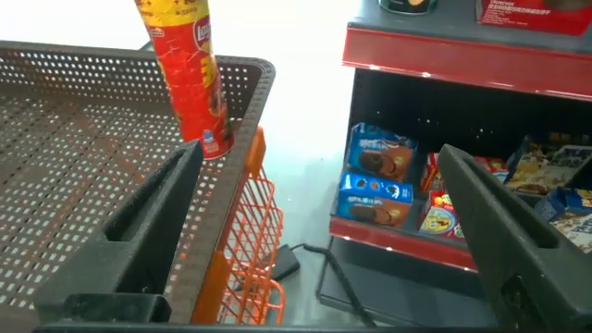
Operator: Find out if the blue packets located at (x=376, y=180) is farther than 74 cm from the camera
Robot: no
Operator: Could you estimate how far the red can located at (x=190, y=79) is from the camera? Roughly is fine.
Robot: roughly 27 cm
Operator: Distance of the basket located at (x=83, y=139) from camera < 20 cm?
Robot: no
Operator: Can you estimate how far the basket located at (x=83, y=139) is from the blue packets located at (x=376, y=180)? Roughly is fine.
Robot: roughly 46 cm
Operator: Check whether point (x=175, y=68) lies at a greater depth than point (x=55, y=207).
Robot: no
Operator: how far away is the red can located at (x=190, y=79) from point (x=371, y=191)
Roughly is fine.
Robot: roughly 38 cm
